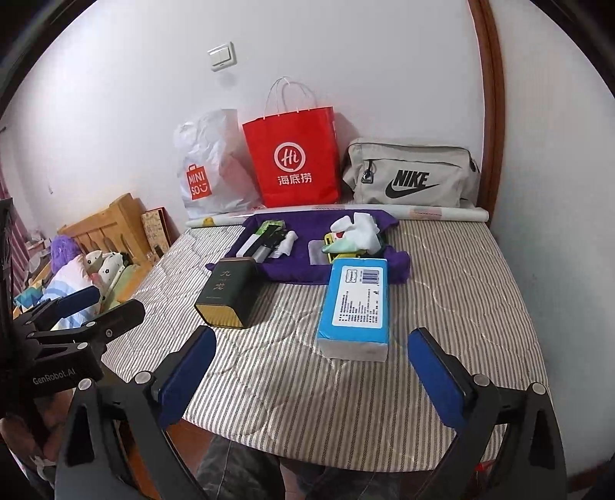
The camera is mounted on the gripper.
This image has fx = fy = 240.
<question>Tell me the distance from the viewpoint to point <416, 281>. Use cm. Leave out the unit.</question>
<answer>40.7</answer>
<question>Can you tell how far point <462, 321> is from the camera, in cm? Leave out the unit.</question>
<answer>32.4</answer>
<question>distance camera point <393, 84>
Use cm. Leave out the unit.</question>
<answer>50.0</answer>
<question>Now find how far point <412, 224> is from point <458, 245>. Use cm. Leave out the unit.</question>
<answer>13.0</answer>
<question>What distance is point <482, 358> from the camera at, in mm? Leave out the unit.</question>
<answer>264</answer>
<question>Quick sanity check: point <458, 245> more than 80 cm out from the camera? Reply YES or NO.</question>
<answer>NO</answer>
